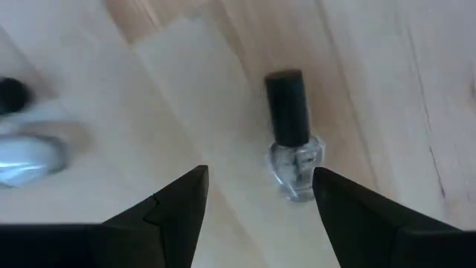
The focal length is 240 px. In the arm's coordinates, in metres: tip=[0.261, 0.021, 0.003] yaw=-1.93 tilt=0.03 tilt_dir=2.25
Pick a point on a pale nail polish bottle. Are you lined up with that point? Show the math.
Pale nail polish bottle: at (296, 151)
Where the gripper would land: (259, 161)
Gap right in the picture ≈ 0.017 m
Gap up in the picture ≈ 0.009 m
Picture right, in the arm's axes = (cos(yaw), sin(yaw)) = (cos(-1.93), sin(-1.93)) = (-0.352, -0.936)
Picture up, in the arm's axes = (-sin(yaw), cos(yaw)) = (0.936, -0.352)
Move = gap right × picture right + gap up × picture up = 0.017 × (-0.352, -0.936) + 0.009 × (0.936, -0.352) = (0.002, -0.019) m
Target = tip + move = (0.261, 0.021) + (0.002, -0.019) = (0.263, 0.002) m
Length of the move = √(0.002² + (-0.019)²) = 0.019 m
Lined up (within 0.02 m)? 0.019 < 0.02, so yes
